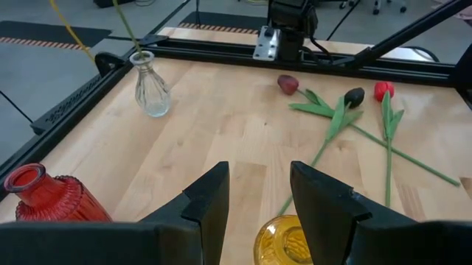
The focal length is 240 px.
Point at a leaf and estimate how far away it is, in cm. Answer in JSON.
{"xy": [310, 107], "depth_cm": 45.2}
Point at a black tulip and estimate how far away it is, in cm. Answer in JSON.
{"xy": [355, 95], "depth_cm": 44.2}
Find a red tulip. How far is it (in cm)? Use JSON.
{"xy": [384, 87], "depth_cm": 46.6}
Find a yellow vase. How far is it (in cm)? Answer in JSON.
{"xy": [281, 246], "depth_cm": 18.9}
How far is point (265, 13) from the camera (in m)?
3.098
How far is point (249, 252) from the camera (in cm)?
27.8
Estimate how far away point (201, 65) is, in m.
0.573
